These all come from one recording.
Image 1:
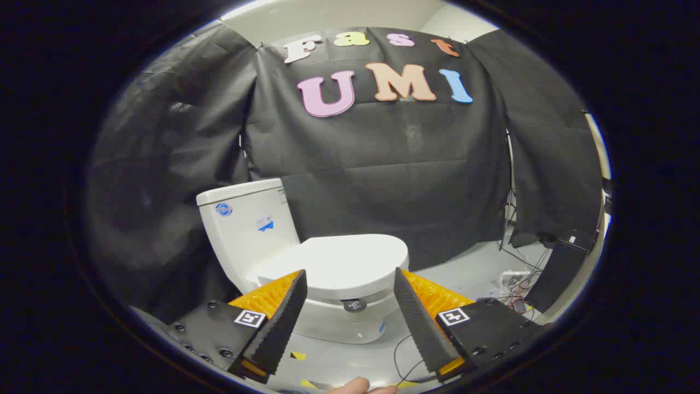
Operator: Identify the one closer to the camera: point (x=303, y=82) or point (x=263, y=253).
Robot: point (x=263, y=253)
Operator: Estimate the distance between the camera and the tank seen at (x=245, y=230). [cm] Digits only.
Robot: 47.3
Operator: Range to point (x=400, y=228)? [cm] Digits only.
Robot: 89.2
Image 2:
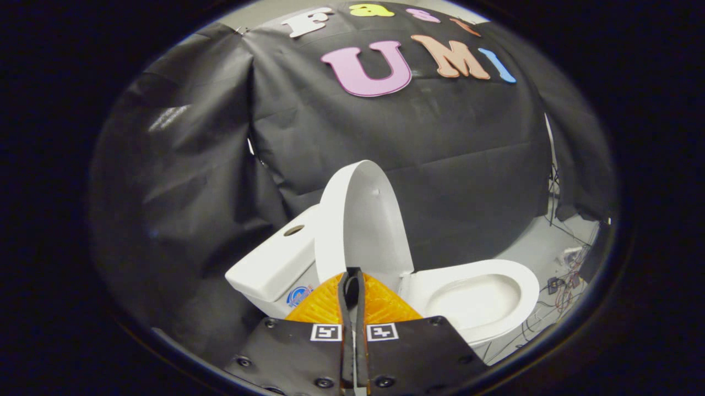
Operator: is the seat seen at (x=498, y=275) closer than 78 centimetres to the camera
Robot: yes
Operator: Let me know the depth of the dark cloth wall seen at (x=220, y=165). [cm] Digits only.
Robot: 33.3
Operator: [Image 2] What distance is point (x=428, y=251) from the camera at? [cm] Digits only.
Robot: 70.8
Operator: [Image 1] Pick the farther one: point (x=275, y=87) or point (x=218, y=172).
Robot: point (x=275, y=87)
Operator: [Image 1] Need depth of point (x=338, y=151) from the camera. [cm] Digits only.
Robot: 80.3
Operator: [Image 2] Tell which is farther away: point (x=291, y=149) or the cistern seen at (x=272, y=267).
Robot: point (x=291, y=149)
